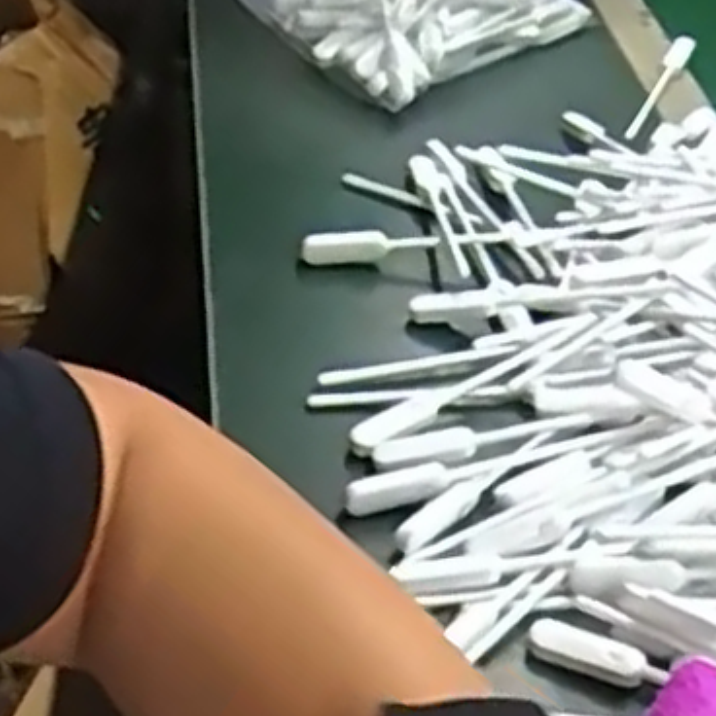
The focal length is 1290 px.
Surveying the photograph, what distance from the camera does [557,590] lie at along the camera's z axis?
0.513 meters

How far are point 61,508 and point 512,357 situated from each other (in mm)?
316

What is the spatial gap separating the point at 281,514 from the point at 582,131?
47.6 centimetres

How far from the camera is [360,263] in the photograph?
2.231 ft

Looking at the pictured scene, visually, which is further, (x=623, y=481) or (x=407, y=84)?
(x=407, y=84)

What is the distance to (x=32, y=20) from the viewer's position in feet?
3.368

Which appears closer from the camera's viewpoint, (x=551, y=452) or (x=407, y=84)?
(x=551, y=452)

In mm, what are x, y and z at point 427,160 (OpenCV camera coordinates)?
(40, -113, 737)

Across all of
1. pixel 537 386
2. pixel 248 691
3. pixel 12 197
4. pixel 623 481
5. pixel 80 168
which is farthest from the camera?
pixel 80 168

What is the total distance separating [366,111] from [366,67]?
0.090 feet

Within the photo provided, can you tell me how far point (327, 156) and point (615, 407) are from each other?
0.283m

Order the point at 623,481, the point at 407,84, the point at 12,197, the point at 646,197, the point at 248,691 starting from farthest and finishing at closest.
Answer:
the point at 12,197
the point at 407,84
the point at 646,197
the point at 623,481
the point at 248,691

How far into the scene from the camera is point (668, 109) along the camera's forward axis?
825mm

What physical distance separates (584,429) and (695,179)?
192mm

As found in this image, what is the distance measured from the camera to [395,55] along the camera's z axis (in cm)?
80.3

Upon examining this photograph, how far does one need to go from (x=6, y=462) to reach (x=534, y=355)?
335mm

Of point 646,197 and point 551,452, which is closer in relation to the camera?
point 551,452

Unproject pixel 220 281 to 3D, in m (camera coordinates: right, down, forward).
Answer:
(-0.070, -0.039, 0.668)

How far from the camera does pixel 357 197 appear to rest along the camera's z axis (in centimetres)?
73.2

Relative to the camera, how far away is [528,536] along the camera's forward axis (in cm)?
52.6

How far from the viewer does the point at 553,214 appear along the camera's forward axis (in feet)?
2.233

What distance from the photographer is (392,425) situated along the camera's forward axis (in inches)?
22.80

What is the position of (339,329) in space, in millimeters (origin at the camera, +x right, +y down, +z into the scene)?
(-9, -14, 655)
